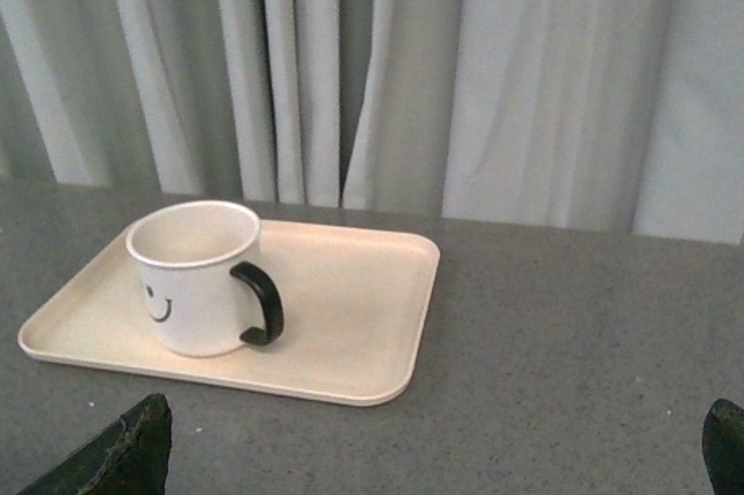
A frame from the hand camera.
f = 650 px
The longest visible dimension of the mug is 0.123 m.
The span of the mug from edge to edge is 0.082 m.
The mug lies at roughly 0.444 m from the camera.
